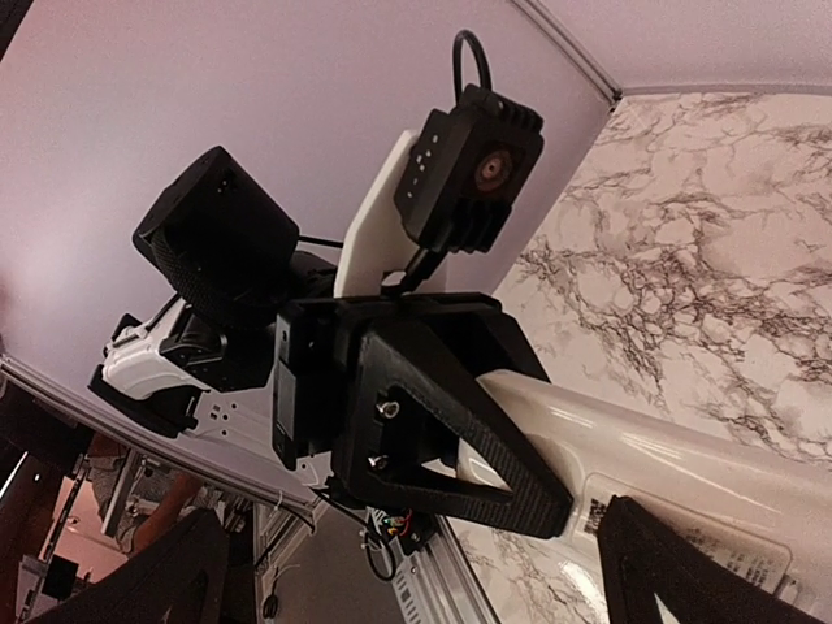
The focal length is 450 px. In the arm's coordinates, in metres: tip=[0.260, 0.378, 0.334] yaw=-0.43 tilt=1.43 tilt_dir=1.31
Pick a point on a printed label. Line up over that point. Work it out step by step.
Printed label: pixel (758, 559)
Going straight down, the gripper lands at: (742, 587)
Offset right in the picture: about 0.060 m
Offset up in the picture: about -0.024 m (measured parallel to the ground, though from here the point appears above the landing spot)
Picture right, in the arm's axes = (cos(yaw), sin(yaw)) = (cos(-0.43), sin(-0.43)) = (0.909, -0.417)
Picture up, in the arm's axes = (-sin(yaw), cos(yaw)) = (0.417, 0.909)
Move = offset right * picture right + offset up * picture up = 0.060 * (0.909, -0.417) + (-0.024) * (0.417, 0.909) = (0.045, -0.047) m
Goal = tip + move = (0.260, 0.378) + (0.045, -0.047) = (0.305, 0.331) m
Distance to move = sqrt(0.045^2 + (-0.047)^2) = 0.065 m
Already lined up (within 0.02 m)? 0.065 >= 0.02, so no
